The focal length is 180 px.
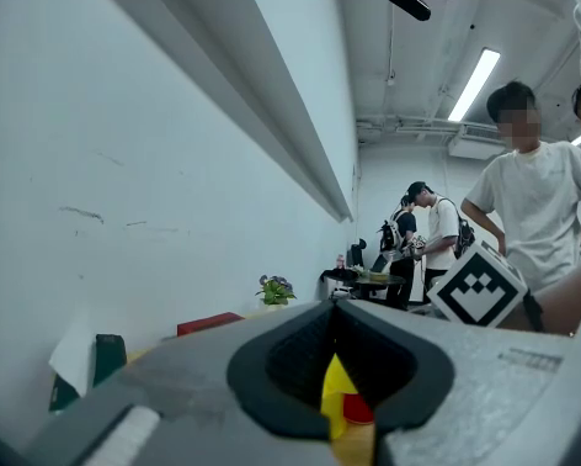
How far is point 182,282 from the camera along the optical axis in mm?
435

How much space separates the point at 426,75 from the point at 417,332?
3004 millimetres

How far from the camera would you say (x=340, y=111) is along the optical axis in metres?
1.23

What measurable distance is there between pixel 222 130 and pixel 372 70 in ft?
7.65

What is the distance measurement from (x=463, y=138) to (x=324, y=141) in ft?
10.00

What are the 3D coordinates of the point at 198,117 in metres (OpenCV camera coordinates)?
(-0.241, -0.276, 0.401)

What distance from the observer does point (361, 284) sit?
4.625 feet

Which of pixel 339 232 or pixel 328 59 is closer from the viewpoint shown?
pixel 328 59

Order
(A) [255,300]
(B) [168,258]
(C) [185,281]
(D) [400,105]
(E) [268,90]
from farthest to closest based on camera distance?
(D) [400,105], (A) [255,300], (E) [268,90], (C) [185,281], (B) [168,258]

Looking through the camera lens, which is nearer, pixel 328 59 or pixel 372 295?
pixel 328 59

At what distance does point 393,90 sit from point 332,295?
3021 millimetres

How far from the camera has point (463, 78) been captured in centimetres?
127.7

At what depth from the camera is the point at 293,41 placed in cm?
40.7

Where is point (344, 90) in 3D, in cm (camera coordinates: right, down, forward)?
(44.5, -129.7, 133.9)

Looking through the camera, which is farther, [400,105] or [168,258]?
[400,105]

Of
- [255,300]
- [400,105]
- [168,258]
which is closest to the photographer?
[168,258]

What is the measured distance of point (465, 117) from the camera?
75.76 inches

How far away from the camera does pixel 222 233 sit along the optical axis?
55.3cm

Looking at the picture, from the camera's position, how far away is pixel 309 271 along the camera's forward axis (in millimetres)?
1408

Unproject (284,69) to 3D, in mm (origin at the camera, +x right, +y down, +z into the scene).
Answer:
(-38, -474, 427)

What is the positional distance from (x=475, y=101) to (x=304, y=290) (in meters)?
3.67

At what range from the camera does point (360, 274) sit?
5.538 feet

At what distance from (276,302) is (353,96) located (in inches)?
110.80
